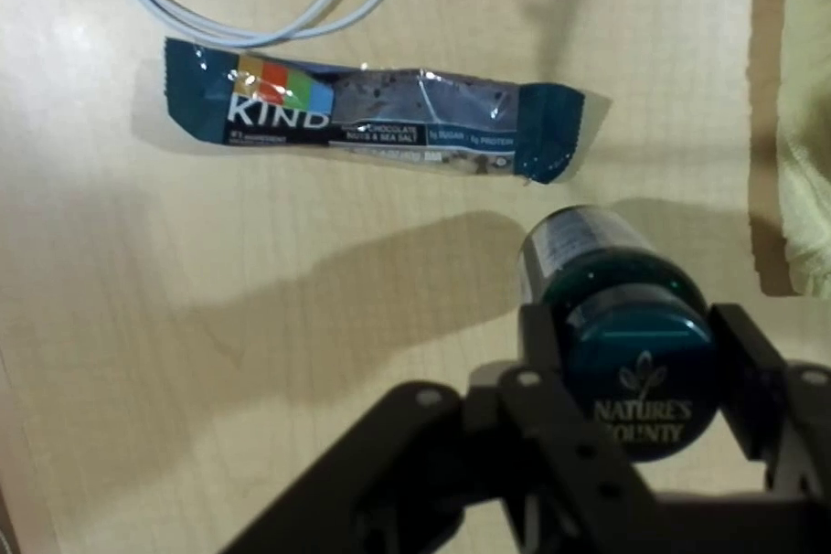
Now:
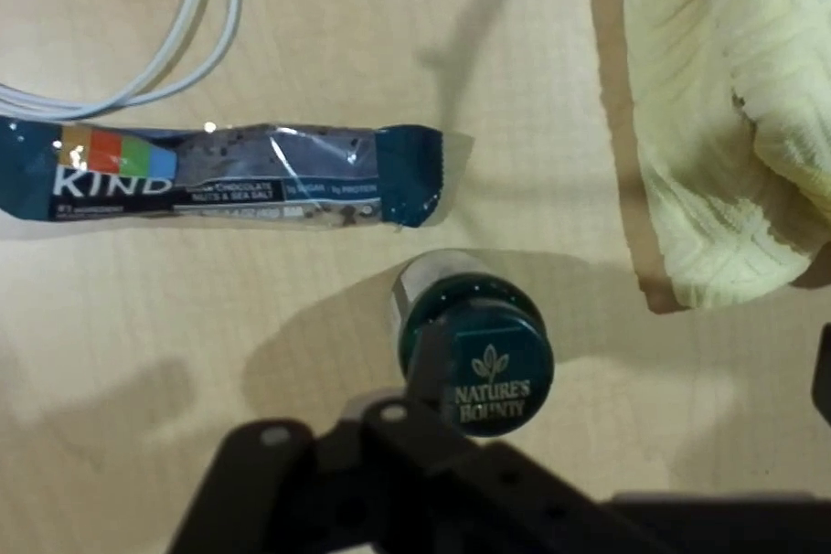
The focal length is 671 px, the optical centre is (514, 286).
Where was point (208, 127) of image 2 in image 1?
[363, 66]
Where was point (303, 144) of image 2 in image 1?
[450, 92]
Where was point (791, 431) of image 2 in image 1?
out of view
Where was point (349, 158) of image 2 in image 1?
[491, 111]
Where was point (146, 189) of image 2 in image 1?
[306, 123]
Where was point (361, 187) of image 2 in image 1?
[499, 140]
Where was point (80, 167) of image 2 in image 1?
[251, 96]
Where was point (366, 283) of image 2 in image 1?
[490, 231]
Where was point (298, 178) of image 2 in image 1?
[441, 125]
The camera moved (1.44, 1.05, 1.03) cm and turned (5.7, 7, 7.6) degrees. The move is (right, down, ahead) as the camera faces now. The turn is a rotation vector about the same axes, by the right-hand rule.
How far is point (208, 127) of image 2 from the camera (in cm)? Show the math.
Match in image 1: (363, 66)
Lens distortion: small
Without the rotation = (363, 66) rotated by (-5.7, -7, -7.6) degrees = (255, 158)
Disparity in x = 255 - 208 = 47 px
Pixels from centre = 255 - 514 = -259 px
Depth = (focal length * move right - pixels from centre * move ahead) / disparity = (671 * 1.44 - (-259) * 1.03) / 47 = (966.24 - (-266.77)) / 47 = 1233.01 / 47 = 26.2 cm
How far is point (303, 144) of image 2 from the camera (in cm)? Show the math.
Match in image 1: (450, 92)
Lens distortion: small
Without the rotation = (450, 92) rotated by (-5.7, -7, -7.6) degrees = (348, 175)
Disparity in x = 348 - 303 = 45 px
Pixels from centre = 348 - 514 = -166 px
Depth = (focal length * move right - pixels from centre * move ahead) / disparity = (671 * 1.44 - (-166) * 1.03) / 45 = (966.24 - (-170.98)) / 45 = 1137.22 / 45 = 25.3 cm
